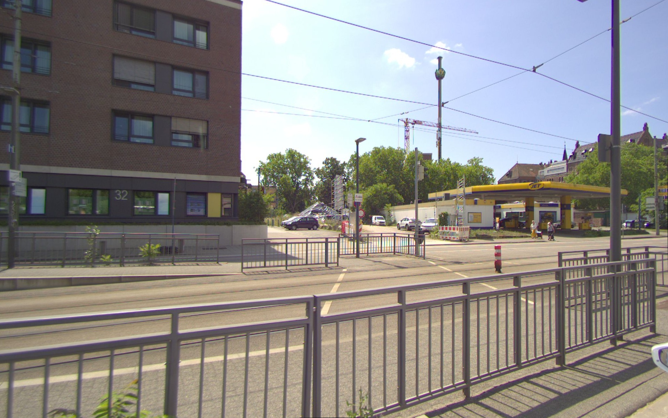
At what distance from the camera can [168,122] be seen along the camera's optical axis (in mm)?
19927

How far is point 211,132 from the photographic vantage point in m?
20.8

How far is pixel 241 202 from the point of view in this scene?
26109mm

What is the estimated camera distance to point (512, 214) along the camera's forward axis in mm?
53901

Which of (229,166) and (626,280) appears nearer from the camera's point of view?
(626,280)

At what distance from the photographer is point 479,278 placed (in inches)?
346

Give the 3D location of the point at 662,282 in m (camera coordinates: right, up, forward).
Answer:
(7.51, -1.57, 7.88)

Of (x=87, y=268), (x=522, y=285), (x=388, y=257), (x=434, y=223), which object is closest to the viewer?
(x=522, y=285)

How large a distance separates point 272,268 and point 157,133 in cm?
1376

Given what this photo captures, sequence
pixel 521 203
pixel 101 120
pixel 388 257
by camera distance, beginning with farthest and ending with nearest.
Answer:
pixel 521 203
pixel 101 120
pixel 388 257

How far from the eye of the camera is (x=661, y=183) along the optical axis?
52029mm

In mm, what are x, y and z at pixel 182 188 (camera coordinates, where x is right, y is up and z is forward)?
(-9067, 1299, 20135)

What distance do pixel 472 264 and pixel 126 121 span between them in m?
19.1

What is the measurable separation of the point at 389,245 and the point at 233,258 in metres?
9.30

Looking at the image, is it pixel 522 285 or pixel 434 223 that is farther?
pixel 434 223

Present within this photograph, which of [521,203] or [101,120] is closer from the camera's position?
[101,120]

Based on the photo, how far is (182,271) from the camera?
30.5 ft

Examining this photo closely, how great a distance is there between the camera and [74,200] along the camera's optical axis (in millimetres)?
18007

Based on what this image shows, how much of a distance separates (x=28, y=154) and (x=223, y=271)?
14721 mm

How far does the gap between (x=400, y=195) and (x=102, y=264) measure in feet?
217

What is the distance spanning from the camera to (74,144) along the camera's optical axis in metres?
17.7

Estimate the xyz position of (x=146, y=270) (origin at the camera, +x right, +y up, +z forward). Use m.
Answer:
(-4.95, -1.48, 8.96)

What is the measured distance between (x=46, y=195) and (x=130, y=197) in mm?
3642
